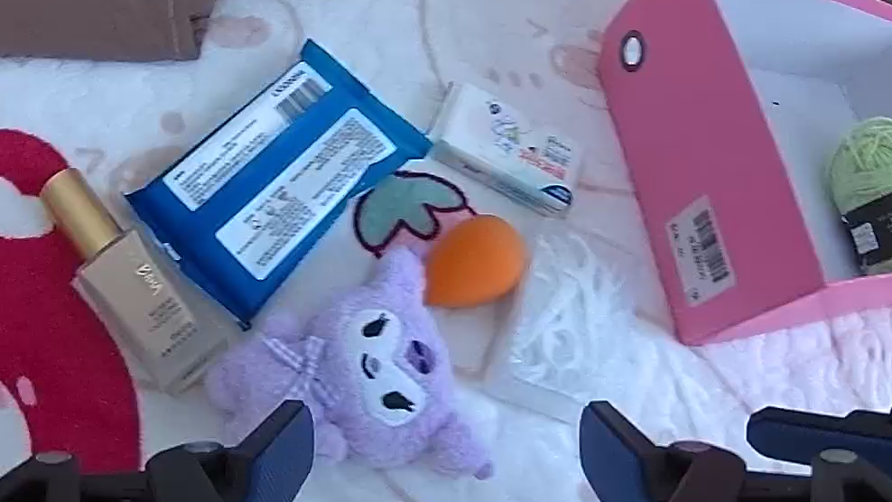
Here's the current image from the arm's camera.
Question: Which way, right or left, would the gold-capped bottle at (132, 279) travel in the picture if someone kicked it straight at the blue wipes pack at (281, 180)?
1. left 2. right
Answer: 2.

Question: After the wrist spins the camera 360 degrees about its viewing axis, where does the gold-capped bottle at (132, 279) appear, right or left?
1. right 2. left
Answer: 2.

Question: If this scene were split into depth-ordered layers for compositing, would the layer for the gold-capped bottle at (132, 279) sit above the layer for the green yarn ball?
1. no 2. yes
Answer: 2.

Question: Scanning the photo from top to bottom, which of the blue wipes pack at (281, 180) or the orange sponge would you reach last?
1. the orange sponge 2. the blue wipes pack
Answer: 1.

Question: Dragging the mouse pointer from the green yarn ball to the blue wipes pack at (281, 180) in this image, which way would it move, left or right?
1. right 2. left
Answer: 2.

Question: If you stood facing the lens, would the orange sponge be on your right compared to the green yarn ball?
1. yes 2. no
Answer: 1.

